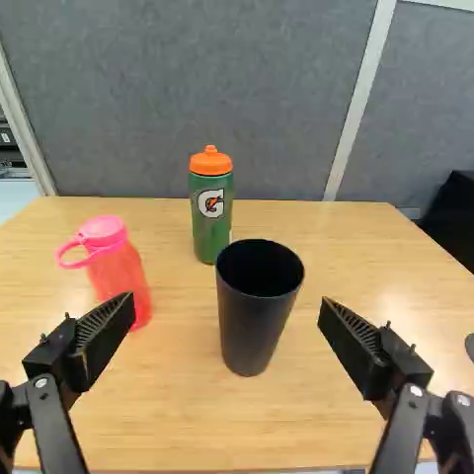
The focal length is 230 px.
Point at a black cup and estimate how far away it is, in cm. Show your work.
Pixel: (260, 272)
Endpoints: (224, 360), (270, 241)
Size in pixels = sqrt((270 - 224)^2 + (360 - 241)^2) = 128 px
Physical size: about 16.5 cm
Depth = focal length * physical size / size in pixels = 230 * 16.5 / 128 = 29.6 cm
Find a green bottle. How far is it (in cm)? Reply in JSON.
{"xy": [211, 167], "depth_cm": 36.5}
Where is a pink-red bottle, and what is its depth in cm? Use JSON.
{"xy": [113, 264], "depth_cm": 28.4}
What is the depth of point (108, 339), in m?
0.14
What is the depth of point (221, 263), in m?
0.26
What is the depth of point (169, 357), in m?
0.33
